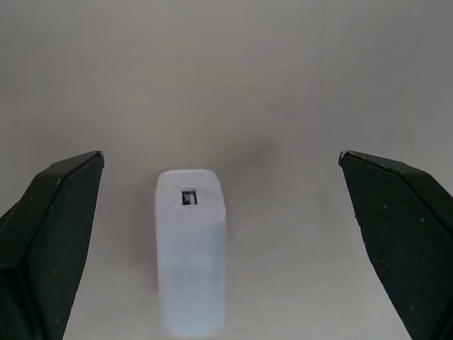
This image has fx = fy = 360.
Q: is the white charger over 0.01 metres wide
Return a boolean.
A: true
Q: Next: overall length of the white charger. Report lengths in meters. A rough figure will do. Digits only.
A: 0.05
